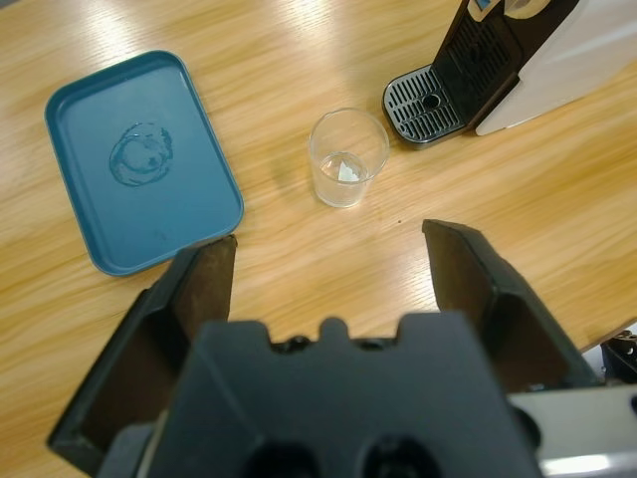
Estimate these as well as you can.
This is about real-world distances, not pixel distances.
range point x=29, y=204 to point x=297, y=150: 31.2 centimetres
3D distance between point x=615, y=156 and point x=97, y=325: 64.1 centimetres
point x=182, y=65 camera depth: 33.9 centimetres
